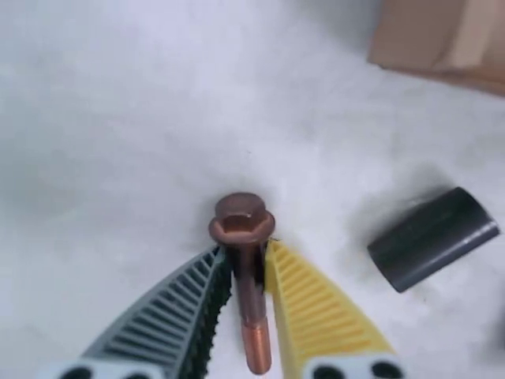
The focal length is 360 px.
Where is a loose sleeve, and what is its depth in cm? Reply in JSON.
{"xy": [432, 248], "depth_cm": 10.5}
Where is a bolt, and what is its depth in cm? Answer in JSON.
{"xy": [241, 225], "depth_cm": 11.0}
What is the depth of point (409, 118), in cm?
10.8
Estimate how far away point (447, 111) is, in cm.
10.7
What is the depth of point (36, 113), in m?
0.112
